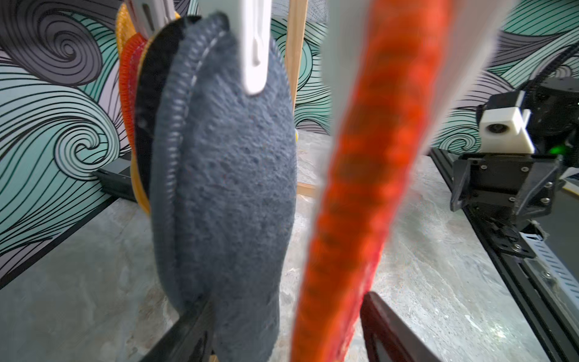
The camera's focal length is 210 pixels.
Query: Camera-to-dark grey insole at (232, 188) range, in centimetres?
Result: 8.2 cm
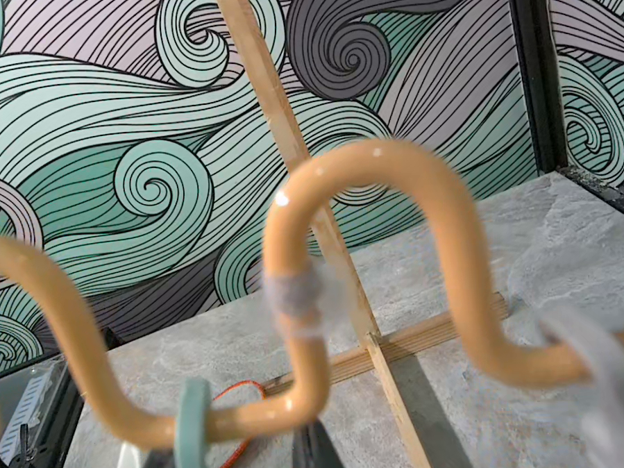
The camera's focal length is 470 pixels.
Query: Camera-to-green clothespeg at (197, 450) range, in centimetres?
Result: 7.7 cm
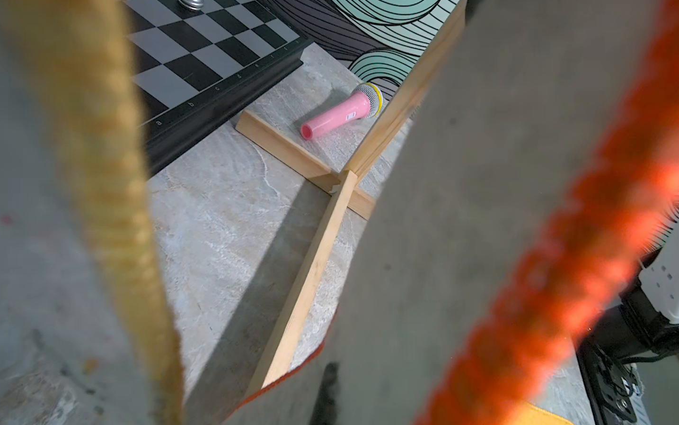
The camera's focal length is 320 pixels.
Query: Camera-to-pink toy microphone at (339, 113) range, in centimetres?
Result: 43.8 cm
